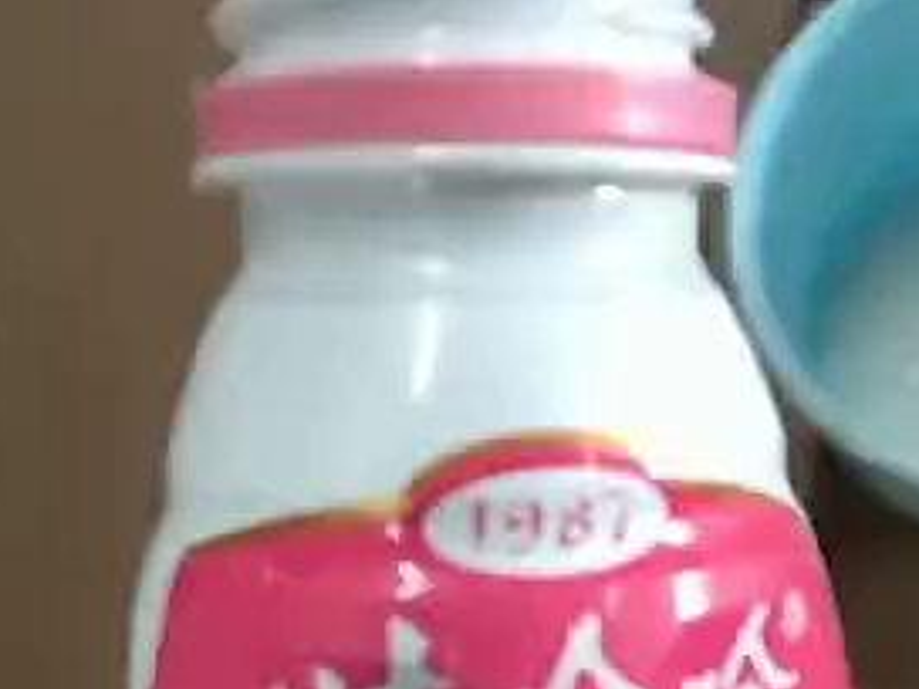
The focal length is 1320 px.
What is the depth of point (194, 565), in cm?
8.2
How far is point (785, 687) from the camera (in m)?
0.084
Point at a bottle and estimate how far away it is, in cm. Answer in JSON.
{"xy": [508, 680], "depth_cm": 7.5}
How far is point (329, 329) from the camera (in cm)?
8.2
